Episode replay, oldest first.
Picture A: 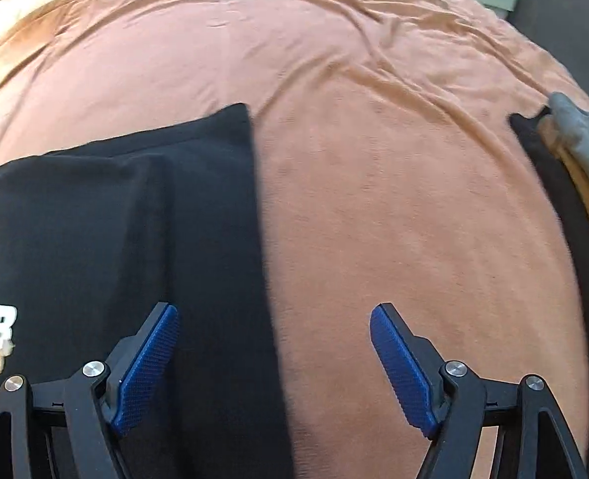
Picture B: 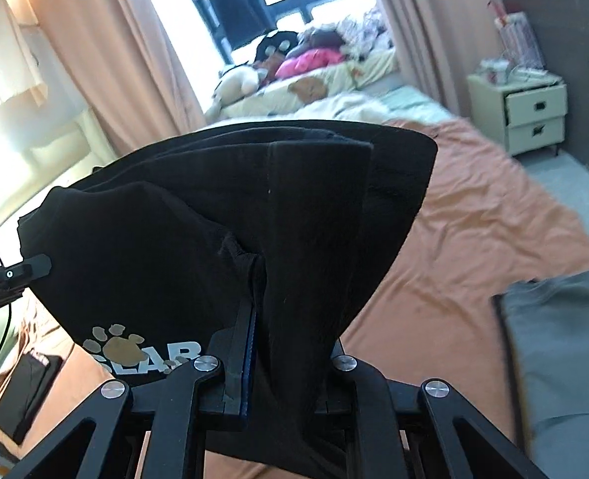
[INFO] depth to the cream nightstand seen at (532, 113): 1054 millimetres
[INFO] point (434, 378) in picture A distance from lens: 73 millimetres
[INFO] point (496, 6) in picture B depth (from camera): 1043 millimetres
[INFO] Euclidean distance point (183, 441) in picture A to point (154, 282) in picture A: 82 millimetres
